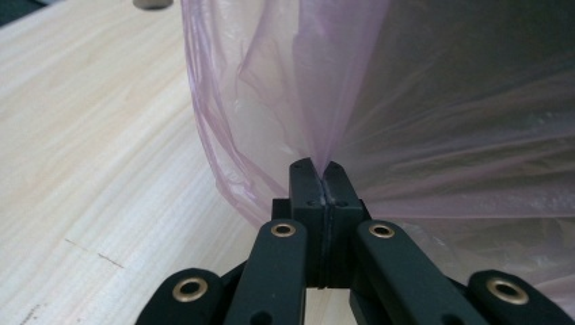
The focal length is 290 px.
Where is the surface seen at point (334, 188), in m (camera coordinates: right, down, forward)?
(0.015, 0.008, 0.090)

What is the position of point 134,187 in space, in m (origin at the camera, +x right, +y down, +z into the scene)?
(-0.114, 0.019, 0.220)

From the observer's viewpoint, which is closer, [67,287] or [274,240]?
[274,240]

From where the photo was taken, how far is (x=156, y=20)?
0.35 metres

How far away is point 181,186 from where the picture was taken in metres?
0.23

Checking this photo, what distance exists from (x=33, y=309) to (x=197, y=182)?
0.392 feet

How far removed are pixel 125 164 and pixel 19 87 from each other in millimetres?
141

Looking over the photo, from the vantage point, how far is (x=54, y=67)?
0.29m

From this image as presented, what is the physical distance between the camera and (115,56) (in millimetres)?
306

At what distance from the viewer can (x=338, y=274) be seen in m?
0.08

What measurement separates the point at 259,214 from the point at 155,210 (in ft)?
0.25

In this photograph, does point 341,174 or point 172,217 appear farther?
point 172,217

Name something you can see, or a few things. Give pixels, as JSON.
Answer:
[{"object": "bag", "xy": [440, 102]}]

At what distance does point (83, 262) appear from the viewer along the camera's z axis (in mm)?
185

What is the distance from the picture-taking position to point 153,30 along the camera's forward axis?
341 mm

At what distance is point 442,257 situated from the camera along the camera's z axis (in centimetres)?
19.7

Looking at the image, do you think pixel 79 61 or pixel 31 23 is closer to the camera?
pixel 79 61

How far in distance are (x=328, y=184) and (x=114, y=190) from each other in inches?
7.40
